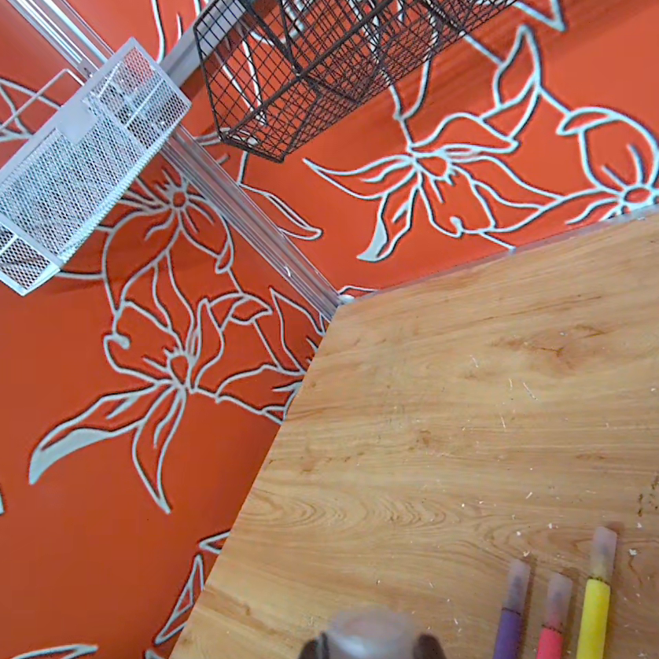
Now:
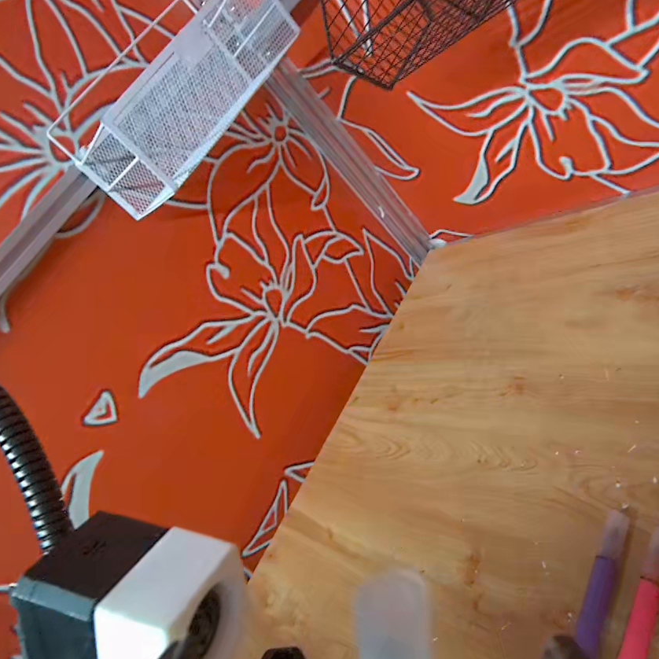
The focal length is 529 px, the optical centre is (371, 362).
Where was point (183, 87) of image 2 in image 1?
[69, 160]
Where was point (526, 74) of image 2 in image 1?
[412, 143]
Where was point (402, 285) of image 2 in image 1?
[313, 341]
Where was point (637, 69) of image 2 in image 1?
[508, 140]
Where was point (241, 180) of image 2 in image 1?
[139, 247]
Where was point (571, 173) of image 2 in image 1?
[461, 231]
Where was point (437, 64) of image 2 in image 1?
[327, 136]
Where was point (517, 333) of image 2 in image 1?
[421, 387]
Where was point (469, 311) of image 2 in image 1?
[377, 365]
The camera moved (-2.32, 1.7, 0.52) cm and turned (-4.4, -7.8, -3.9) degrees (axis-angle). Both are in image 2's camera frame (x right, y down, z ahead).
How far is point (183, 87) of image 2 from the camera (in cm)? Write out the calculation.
Same point in image 1: (69, 160)
Lens distortion: small, but non-square pixels can throw off triangulation
Depth ≈ 53.8 cm
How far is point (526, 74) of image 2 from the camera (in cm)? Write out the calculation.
Same point in image 1: (412, 143)
Lens distortion: small, but non-square pixels can throw off triangulation
Depth ≈ 58.8 cm
